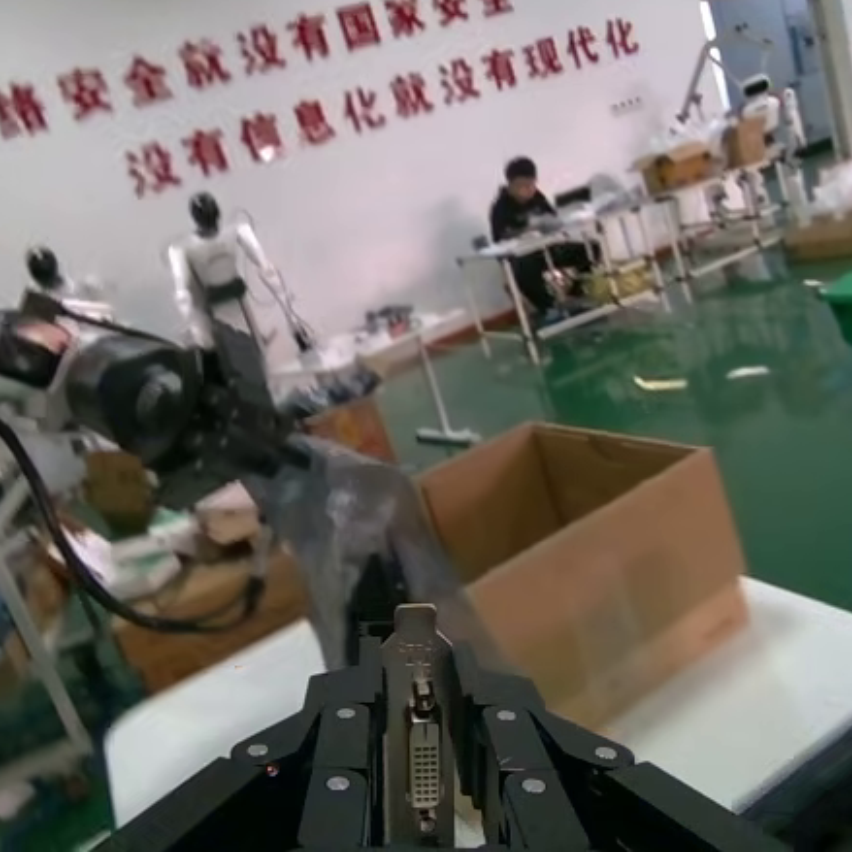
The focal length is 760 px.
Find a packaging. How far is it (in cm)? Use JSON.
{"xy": [684, 163], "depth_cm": 442.0}
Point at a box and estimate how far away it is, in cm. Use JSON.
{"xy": [589, 542], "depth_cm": 57.1}
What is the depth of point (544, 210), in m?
4.721
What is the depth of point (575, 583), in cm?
56.8
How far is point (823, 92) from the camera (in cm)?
579.3
